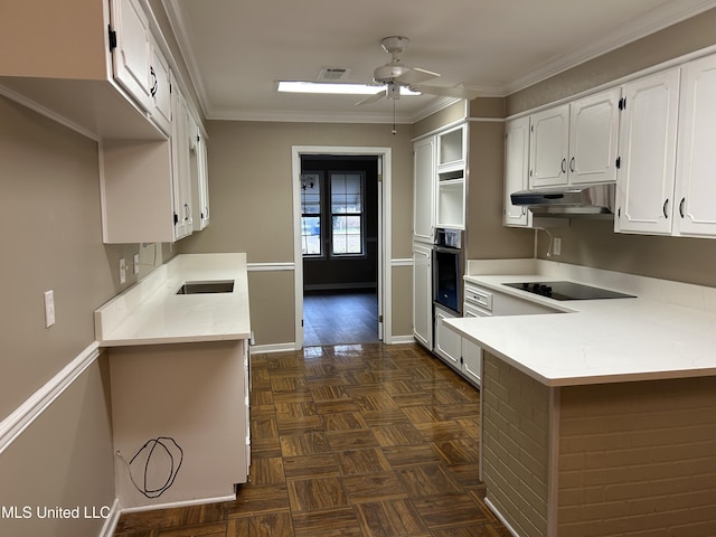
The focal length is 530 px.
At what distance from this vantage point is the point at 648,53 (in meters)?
2.82

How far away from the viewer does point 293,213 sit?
534 centimetres

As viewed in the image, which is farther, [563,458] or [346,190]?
[346,190]

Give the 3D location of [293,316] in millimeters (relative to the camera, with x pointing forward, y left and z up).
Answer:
(5414, 660, -488)

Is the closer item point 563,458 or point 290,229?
point 563,458

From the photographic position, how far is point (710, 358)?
1.92m

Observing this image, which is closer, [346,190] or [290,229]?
[290,229]

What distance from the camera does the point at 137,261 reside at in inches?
121

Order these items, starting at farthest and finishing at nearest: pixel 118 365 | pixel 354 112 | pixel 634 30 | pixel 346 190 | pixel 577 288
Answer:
pixel 346 190 → pixel 354 112 → pixel 577 288 → pixel 634 30 → pixel 118 365

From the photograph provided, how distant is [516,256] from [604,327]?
6.85 feet

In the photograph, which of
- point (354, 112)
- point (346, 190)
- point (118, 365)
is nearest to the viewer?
point (118, 365)

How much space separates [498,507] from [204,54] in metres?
3.07

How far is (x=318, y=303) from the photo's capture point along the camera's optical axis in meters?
8.21

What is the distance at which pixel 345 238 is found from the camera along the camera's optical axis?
9391mm

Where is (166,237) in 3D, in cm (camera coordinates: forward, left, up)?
(241, 88, 14)

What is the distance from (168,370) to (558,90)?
306cm

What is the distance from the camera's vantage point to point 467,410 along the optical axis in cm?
378

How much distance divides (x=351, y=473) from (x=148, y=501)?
104 cm

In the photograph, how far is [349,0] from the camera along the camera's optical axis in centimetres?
249

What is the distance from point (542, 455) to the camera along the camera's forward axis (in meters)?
1.98

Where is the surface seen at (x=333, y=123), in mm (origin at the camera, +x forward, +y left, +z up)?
(5344, 244, 1468)

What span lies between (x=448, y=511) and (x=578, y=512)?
0.74 metres

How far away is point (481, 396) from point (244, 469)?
1226 mm
